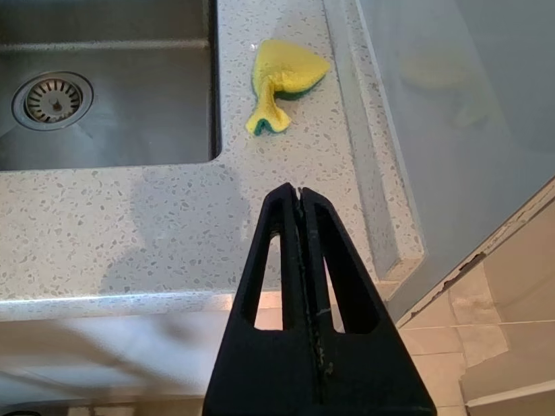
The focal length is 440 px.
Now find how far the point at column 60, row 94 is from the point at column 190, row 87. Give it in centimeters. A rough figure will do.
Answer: 19
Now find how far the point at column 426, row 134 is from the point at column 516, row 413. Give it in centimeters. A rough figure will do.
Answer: 82
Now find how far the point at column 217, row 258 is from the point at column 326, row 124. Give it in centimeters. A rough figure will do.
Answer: 14
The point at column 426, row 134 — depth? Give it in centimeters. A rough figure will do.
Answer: 25
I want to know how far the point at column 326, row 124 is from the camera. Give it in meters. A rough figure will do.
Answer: 0.35
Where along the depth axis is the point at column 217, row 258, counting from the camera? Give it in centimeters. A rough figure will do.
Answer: 29
